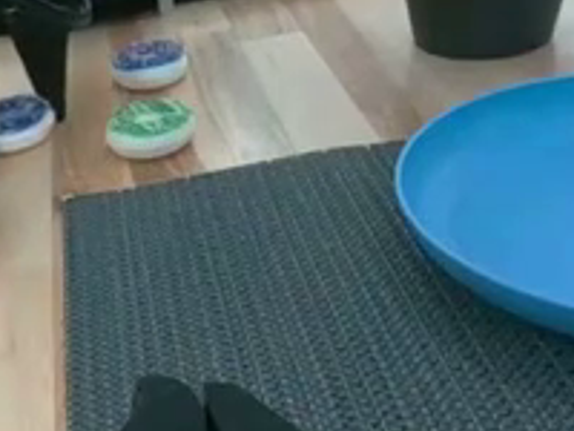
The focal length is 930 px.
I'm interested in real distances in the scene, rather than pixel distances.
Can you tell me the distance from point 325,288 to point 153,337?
0.244 feet

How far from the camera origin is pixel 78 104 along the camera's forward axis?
1.942 feet

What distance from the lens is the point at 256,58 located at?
637 millimetres

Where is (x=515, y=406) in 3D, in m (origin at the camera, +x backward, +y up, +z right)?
(-0.333, -0.065, 0.075)

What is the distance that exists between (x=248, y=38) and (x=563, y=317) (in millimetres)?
389

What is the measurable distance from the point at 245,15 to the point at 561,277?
1.302 ft

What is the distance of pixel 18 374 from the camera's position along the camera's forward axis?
358 mm

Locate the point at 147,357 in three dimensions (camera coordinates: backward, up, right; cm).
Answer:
(-36.4, -5.6, -5.5)

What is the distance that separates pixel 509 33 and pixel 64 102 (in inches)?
10.43

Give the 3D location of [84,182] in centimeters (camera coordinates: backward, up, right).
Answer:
(-49.7, 1.8, -10.9)

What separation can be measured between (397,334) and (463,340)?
0.93 inches

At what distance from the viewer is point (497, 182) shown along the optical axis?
1.480 ft

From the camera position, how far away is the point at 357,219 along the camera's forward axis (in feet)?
1.459

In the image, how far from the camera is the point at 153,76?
1.925 feet

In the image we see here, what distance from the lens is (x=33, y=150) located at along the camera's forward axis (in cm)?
53.6

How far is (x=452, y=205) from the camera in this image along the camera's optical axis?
43.1cm

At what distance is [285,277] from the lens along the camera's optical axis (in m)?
0.407
